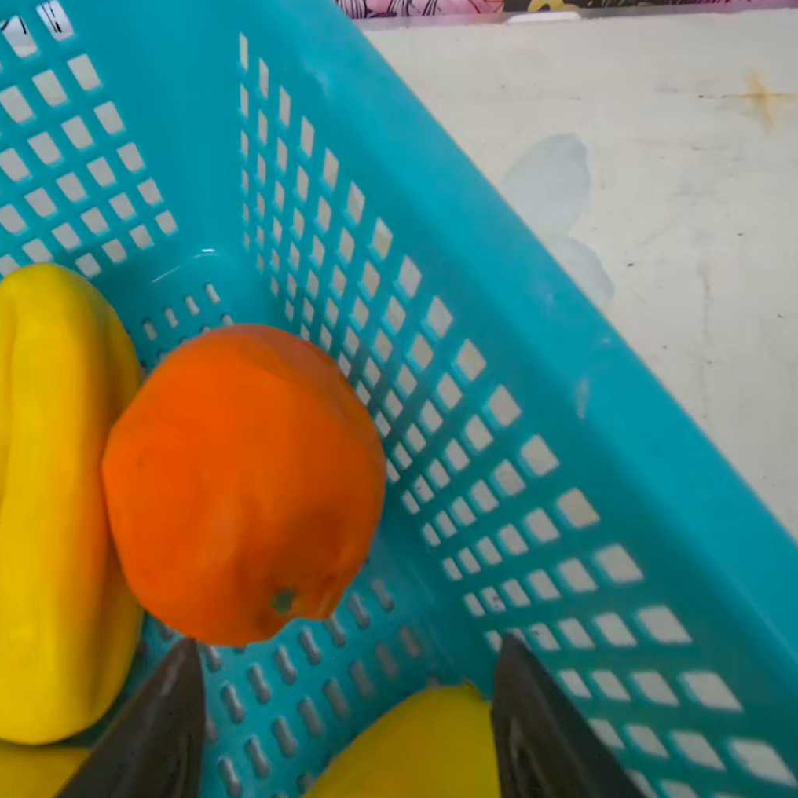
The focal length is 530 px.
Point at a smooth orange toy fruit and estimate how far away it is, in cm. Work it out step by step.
Pixel: (244, 450)
Opposite edges: (112, 533), (376, 433)
Apparent span = √((376 - 112)² + (533 - 433)²) = 282 px
Physical span ≈ 6.5 cm
Depth = focal length · physical span / apparent span = 530 · 6.5 / 282 = 12.2 cm
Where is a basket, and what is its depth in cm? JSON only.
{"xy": [76, 80], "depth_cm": 15.2}
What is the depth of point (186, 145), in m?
0.178
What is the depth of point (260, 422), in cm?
11.4
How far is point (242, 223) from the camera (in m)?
0.191
